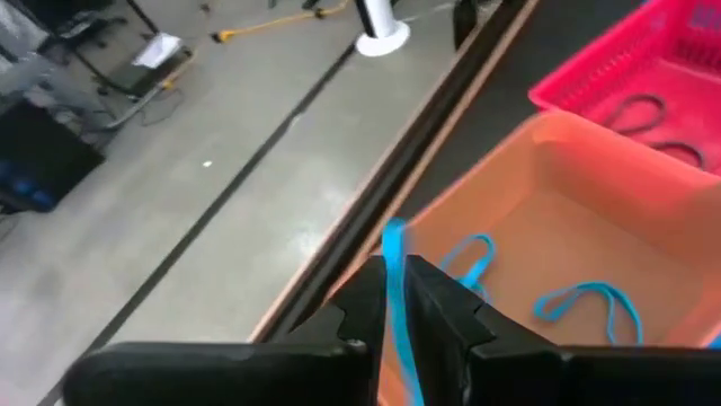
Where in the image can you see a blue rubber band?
(394, 296)

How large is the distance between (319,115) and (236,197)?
0.536m

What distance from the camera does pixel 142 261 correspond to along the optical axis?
1.552 meters

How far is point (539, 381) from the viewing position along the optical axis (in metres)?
0.040

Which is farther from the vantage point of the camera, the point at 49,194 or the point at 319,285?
the point at 49,194

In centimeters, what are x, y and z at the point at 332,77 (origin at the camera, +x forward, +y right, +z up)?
(185.1, -15.6, 65.8)

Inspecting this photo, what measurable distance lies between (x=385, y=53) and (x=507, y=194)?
1746mm

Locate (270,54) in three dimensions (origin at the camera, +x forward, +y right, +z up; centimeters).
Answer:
(217.9, -55.6, 91.3)

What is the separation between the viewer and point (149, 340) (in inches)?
51.53

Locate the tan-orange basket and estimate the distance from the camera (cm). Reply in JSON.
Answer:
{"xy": [586, 214], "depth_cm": 24.2}

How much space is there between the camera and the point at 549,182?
10.01 inches

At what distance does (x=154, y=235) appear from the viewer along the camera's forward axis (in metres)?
1.618

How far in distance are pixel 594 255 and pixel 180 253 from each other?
157.3 cm

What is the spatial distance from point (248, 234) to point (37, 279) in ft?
3.766

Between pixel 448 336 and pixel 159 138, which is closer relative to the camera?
pixel 448 336

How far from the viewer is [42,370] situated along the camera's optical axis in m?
1.394

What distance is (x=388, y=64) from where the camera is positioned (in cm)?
176.3

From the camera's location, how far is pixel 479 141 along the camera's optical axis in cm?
31.2

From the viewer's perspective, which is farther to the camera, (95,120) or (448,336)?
(95,120)
